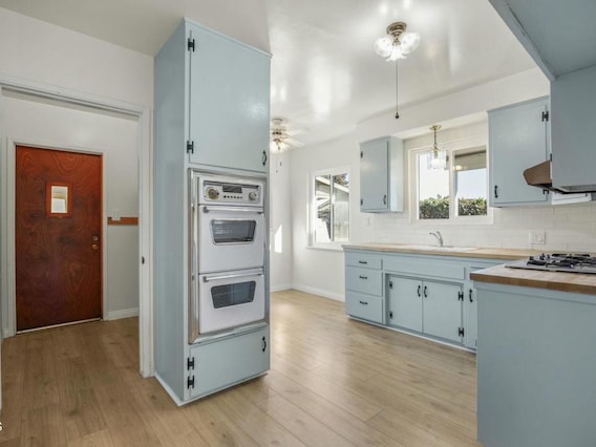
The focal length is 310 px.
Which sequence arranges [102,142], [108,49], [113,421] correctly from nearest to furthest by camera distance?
[113,421], [108,49], [102,142]

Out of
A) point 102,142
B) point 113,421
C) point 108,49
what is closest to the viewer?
point 113,421

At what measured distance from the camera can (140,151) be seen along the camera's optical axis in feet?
8.25

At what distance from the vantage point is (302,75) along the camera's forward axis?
302 cm

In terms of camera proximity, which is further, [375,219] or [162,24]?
[375,219]

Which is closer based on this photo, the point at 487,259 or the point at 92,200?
the point at 487,259

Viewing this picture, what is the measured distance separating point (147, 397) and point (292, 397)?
1014 mm

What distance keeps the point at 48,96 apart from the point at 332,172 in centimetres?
389

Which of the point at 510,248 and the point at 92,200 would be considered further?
the point at 92,200

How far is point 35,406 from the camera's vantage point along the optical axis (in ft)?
6.68

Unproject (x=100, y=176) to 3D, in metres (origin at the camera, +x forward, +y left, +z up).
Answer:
(3.98, 2.55, 0.60)

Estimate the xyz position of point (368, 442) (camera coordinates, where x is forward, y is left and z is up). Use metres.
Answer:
(1.73, -0.39, -1.20)

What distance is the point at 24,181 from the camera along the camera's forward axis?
11.5 feet

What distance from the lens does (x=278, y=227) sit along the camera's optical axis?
5709mm

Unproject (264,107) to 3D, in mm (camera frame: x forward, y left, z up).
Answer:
(2449, 261, 910)

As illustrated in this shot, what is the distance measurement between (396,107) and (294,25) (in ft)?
6.49

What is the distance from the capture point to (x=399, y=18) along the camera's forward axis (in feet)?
7.16

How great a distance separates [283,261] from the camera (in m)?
5.80

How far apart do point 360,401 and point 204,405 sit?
1.05m

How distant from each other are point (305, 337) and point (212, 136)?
7.58 ft

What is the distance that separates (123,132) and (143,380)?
3148mm

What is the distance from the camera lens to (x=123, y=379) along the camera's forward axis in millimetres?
2426

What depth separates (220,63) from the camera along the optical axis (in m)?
2.20
